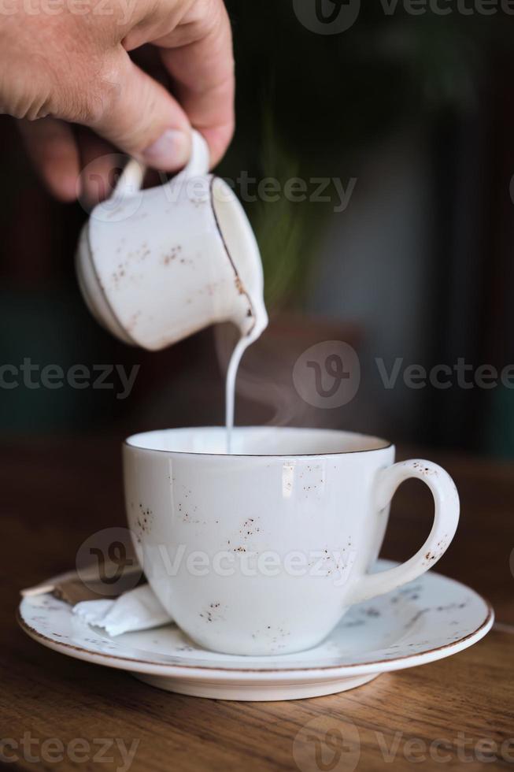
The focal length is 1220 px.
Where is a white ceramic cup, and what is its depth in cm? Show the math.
Pixel: (270, 528)
Edges: (133, 531), (456, 524)
Apparent size = √((456 − 133)² + (531 − 524)²) = 323 px
Actual size ≈ 10.9 cm
Distance from the camera = focal length × actual size ÷ apparent size = 1220 × 10.9 ÷ 323 = 41.2 cm
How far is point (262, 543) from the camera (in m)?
0.402
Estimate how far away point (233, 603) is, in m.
0.412
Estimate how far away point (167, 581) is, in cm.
42.5
